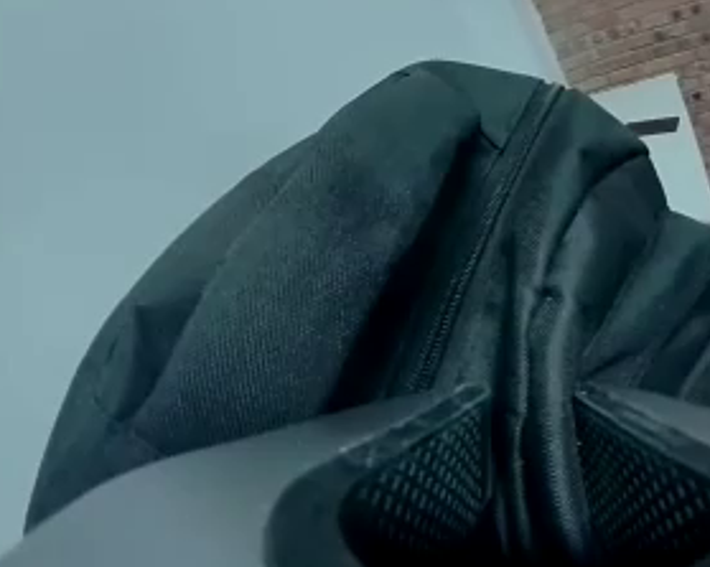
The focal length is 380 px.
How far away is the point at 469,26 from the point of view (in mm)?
1088

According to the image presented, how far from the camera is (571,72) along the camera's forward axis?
1.190 metres

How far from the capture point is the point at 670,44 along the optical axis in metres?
0.881

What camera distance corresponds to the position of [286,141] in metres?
0.657

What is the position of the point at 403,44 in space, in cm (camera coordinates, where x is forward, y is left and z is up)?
(86.4, -8.1, 58.9)

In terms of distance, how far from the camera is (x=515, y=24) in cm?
102.7

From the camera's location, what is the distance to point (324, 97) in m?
0.711

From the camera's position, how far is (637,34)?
935 millimetres

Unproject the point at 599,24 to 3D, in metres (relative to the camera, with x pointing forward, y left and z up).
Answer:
(0.998, -0.819, 0.954)

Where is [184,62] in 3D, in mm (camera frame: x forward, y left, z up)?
(540, 273, 300)

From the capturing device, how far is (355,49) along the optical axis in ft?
2.499

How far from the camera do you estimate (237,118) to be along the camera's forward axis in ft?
1.972
